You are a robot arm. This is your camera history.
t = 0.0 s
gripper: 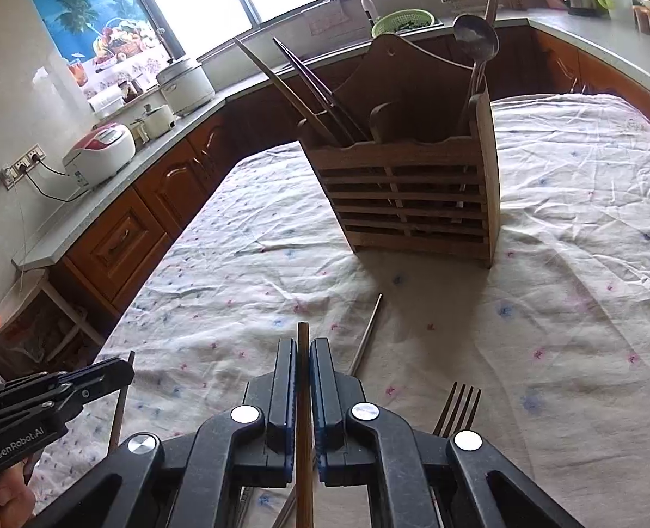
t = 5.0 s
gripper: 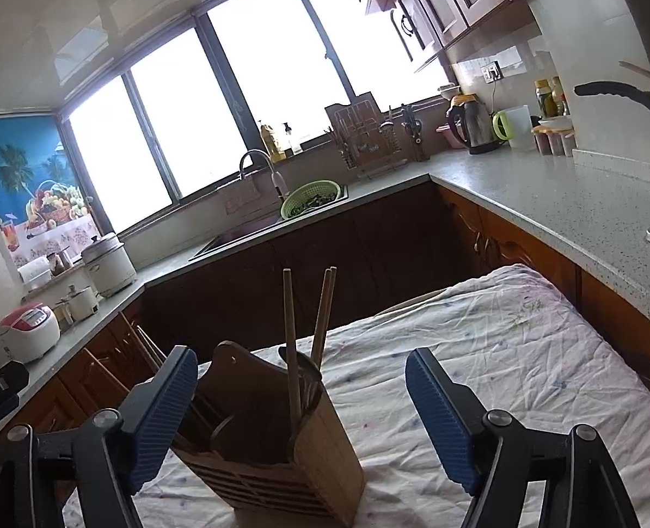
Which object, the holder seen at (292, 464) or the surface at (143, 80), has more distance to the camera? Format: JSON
{"result": "surface at (143, 80)"}
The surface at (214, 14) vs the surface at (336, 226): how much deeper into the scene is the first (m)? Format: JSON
{"result_m": 0.32}
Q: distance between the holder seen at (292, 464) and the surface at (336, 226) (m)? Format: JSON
{"result_m": 1.20}
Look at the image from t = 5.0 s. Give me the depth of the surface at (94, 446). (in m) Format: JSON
{"result_m": 0.06}
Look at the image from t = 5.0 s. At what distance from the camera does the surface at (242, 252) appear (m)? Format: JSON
{"result_m": 1.42}
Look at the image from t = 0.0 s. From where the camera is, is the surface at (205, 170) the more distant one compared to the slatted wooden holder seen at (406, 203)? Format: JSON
{"result": true}
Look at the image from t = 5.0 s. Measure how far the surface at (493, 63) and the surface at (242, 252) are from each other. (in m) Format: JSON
{"result_m": 1.48}
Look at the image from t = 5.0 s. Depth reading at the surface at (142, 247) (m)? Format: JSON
{"result_m": 2.08}
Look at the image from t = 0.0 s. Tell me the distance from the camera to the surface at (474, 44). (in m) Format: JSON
{"result_m": 0.17}
